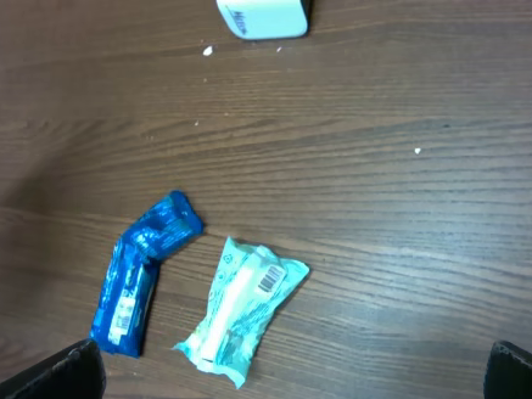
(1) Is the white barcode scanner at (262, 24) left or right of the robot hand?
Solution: Left.
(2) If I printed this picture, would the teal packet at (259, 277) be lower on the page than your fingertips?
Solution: No.
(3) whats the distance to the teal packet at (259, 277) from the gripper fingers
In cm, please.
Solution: About 25.6 centimeters.
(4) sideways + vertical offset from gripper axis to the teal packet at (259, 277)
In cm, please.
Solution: Left 3.0 centimeters, down 12.2 centimeters.
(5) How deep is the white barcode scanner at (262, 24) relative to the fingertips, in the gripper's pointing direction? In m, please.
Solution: About 0.385 meters.
